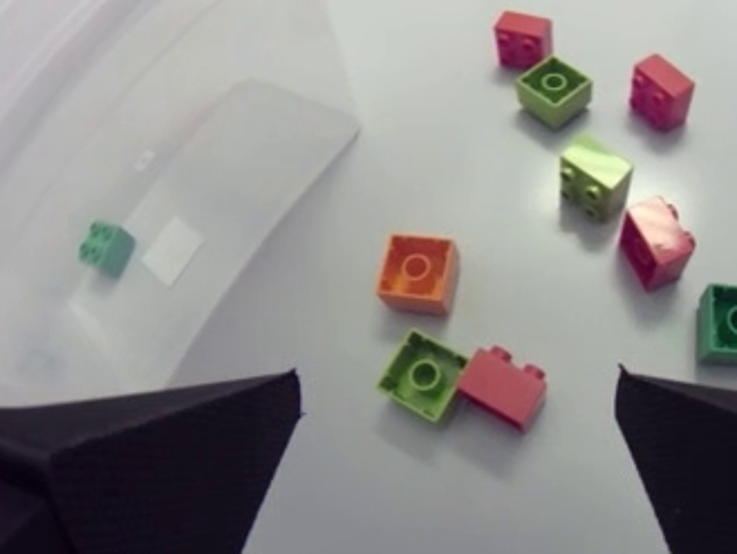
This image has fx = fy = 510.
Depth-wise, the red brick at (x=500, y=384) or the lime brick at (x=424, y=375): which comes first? red brick
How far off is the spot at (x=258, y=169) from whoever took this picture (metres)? 0.251
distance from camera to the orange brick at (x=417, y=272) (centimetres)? 24.2
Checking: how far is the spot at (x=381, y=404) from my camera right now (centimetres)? 23.5
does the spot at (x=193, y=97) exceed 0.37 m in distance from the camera Nope
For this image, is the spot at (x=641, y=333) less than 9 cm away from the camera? Nope
